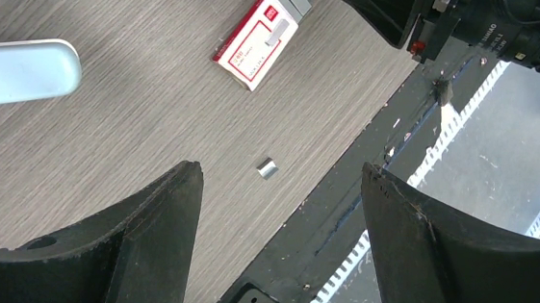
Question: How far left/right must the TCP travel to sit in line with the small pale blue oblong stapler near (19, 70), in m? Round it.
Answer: left: 0.13 m

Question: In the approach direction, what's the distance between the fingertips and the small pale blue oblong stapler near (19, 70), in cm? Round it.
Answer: roughly 6 cm

